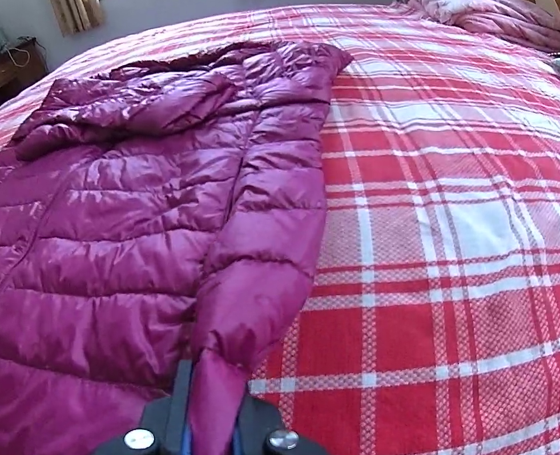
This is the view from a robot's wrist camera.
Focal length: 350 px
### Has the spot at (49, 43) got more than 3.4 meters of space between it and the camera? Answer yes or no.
No.

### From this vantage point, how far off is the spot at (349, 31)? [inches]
27.1 inches.

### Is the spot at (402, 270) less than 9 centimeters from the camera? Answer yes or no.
No.

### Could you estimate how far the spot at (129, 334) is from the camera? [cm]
14.1 centimeters.

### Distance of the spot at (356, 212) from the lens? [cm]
21.3 centimeters.

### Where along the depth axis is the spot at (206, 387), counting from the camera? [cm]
9.3 centimeters.

